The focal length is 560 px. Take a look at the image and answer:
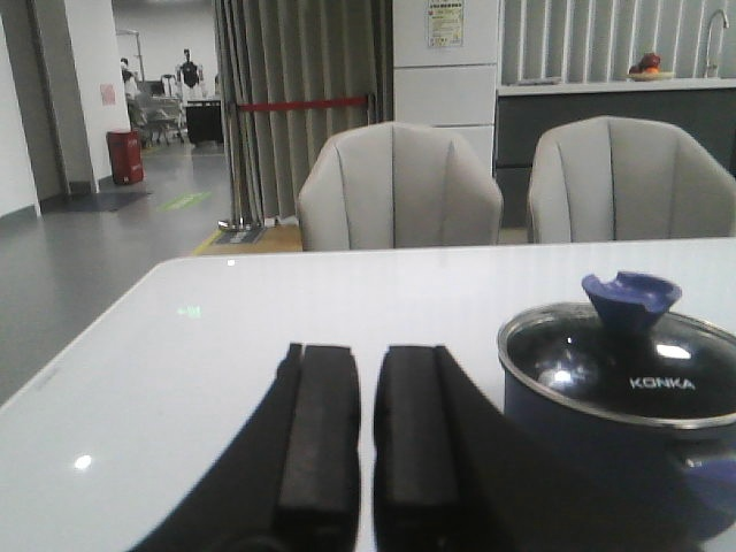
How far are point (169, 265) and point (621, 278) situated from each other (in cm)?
67.5

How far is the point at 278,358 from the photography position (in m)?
0.585

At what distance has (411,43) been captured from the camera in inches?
123.81

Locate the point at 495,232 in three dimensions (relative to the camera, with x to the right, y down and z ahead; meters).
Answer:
(0.290, -0.040, 1.297)

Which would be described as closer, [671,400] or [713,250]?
[671,400]

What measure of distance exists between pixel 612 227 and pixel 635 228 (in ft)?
0.166

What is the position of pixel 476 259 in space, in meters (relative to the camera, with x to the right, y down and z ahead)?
(0.167, 0.014, 0.872)

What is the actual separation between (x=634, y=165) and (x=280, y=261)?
36.95 inches

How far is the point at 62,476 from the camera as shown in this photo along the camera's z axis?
420 millimetres

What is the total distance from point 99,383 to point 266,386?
15.4 centimetres

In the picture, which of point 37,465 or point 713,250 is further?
point 713,250

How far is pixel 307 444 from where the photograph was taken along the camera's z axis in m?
0.090

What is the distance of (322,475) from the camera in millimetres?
85

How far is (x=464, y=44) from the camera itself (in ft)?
10.231

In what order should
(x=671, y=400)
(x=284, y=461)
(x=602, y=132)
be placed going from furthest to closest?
1. (x=602, y=132)
2. (x=671, y=400)
3. (x=284, y=461)

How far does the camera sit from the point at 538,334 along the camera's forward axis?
0.406 metres

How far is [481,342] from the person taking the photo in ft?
1.988

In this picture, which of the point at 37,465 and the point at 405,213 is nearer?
the point at 37,465

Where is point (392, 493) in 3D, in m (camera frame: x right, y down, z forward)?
(0.004, 0.036, 0.085)

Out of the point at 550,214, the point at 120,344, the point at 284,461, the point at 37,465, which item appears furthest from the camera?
the point at 550,214

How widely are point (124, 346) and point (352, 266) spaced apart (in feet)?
1.150

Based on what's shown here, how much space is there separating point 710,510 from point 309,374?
0.307 meters

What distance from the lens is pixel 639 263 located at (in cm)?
82.6
